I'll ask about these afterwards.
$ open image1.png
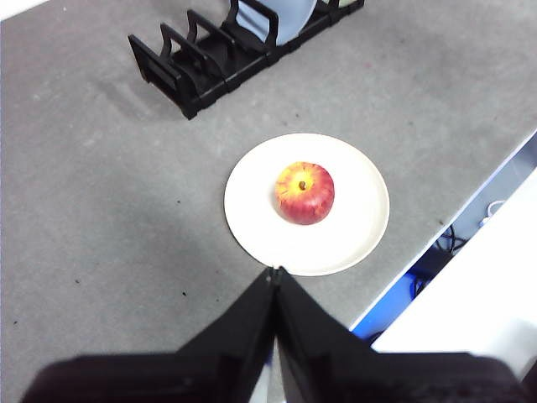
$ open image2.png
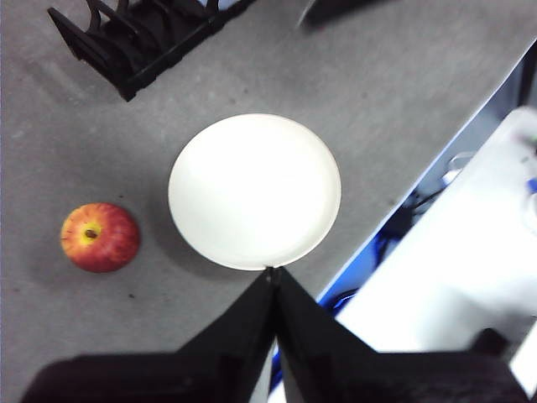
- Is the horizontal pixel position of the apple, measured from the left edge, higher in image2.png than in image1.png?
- no
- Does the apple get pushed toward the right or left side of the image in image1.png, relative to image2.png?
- right
